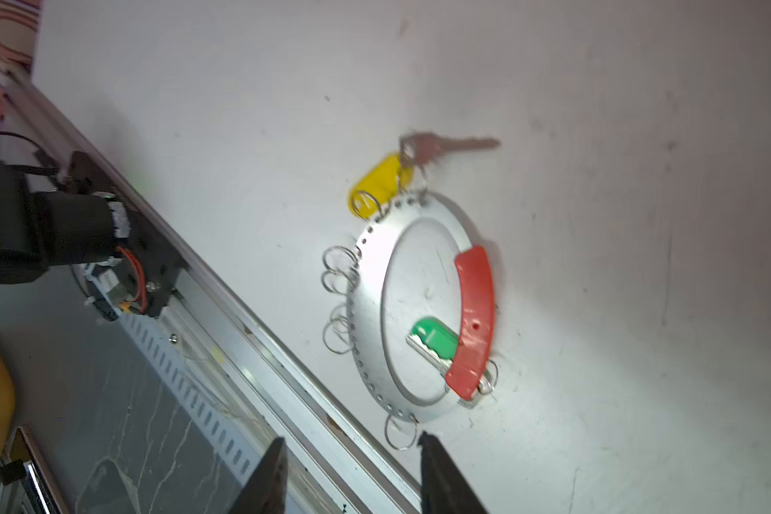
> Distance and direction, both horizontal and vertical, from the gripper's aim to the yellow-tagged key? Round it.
For a straight-on approach to the yellow-tagged key, shift the end effector 2 cm right and 3 cm up.
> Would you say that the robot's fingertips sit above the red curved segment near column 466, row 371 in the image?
No.
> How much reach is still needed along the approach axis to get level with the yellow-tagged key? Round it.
The yellow-tagged key lies ahead of the gripper tips, along the gripper axis, by 15 cm.
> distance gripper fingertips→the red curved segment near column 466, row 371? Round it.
Measured from the fingertips, the red curved segment is 12 cm away.
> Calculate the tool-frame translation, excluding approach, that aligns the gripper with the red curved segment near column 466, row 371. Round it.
Aligning the claw with the red curved segment near column 466, row 371 in the end effector's frame takes 7 cm right and 5 cm down.
